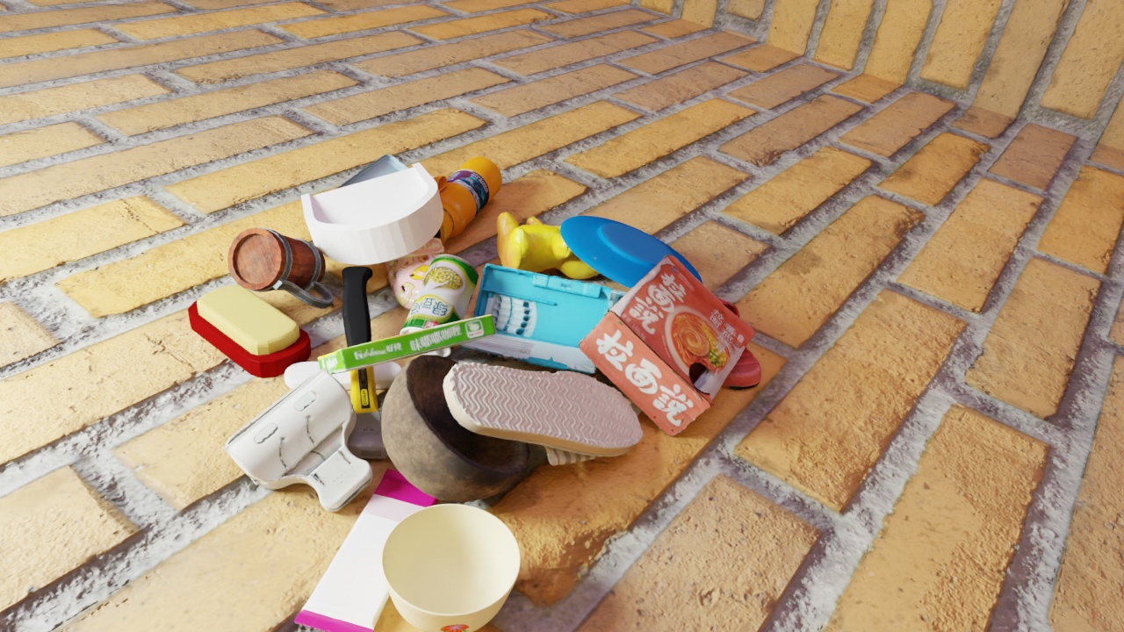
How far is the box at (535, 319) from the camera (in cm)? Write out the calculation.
Edge pixels: (483, 267), (621, 297)
Actual span across the view ≈ 18.4 cm
Span in pixels = √((621 - 483)² + (297 - 267)²) = 141 px
Focal length ≈ 810 px
Distance = focal length × actual span / span in pixels = 810 × 18.4 / 141 = 105.7 cm
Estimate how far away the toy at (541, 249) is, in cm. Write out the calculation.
Edge pixels: (497, 254), (598, 272)
Actual span across the view ≈ 15.4 cm
Span in pixels = √((598 - 497)² + (272 - 254)²) = 103 px
Distance = focal length × actual span / span in pixels = 810 × 15.4 / 103 = 121.1 cm
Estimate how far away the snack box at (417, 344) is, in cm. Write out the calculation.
Edge pixels: (320, 366), (494, 324)
Actual span across the view ≈ 19.8 cm
Span in pixels = √((494 - 320)² + (366 - 324)²) = 179 px
Distance = focal length × actual span / span in pixels = 810 × 19.8 / 179 = 89.6 cm
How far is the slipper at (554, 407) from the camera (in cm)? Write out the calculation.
Edge pixels: (448, 407), (641, 425)
Actual span across the view ≈ 21.0 cm
Span in pixels = √((641 - 448)² + (425 - 407)²) = 194 px
Distance = focal length × actual span / span in pixels = 810 × 21.0 / 194 = 87.7 cm
